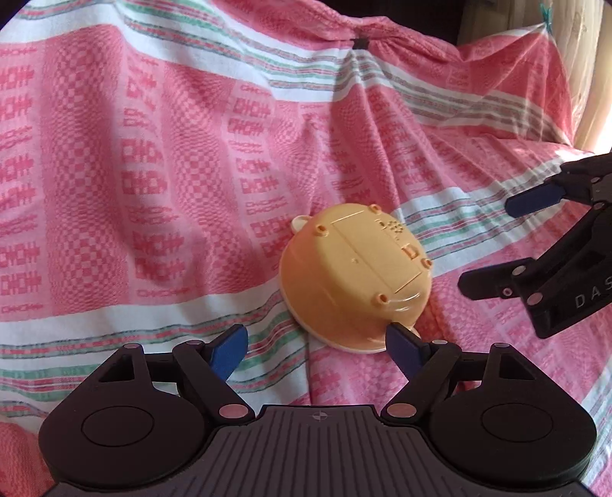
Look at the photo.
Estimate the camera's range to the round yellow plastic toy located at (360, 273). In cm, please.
Somewhere near 15.7 cm.
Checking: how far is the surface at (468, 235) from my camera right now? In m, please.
Its depth is about 0.248 m.
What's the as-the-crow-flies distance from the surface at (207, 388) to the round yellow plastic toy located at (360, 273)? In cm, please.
That's roughly 10.7 cm.
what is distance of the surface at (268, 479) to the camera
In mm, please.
Its depth is about 39 mm.
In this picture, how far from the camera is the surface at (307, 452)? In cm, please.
Roughly 4.6 cm from the viewpoint.
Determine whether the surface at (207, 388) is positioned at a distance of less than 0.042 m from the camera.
no
